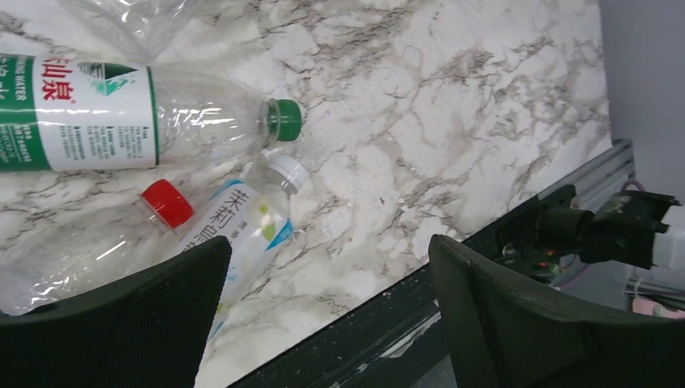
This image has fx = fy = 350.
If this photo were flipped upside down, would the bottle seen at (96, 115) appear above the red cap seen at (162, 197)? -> no
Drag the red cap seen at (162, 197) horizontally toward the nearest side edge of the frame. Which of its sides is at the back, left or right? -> right
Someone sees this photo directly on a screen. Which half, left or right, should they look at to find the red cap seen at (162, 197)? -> left
